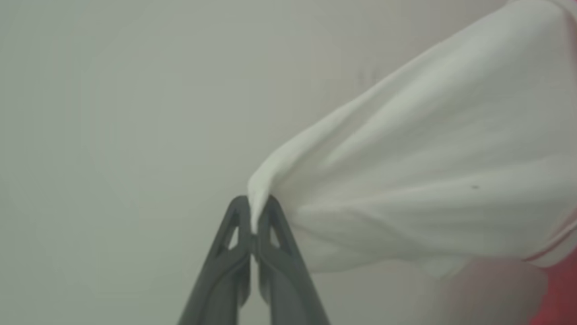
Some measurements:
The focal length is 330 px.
distance from camera to point x=267, y=42? -> About 0.268 m.
How far does the camera sit from the plain pale wall located at x=38, y=119? -> About 0.277 m.
Looking at this photo, what's the depth of point x=520, y=322? -> About 0.356 m.
What's the z-distance of point x=115, y=309 from the camera? -> About 0.337 m.
Between point x=315, y=24 and point x=122, y=242, which is further from where the shot was taken? -> Point x=122, y=242.
Quick sanity check: point x=247, y=138 more than 0.1 m out from the camera? (yes/no) -> Yes.
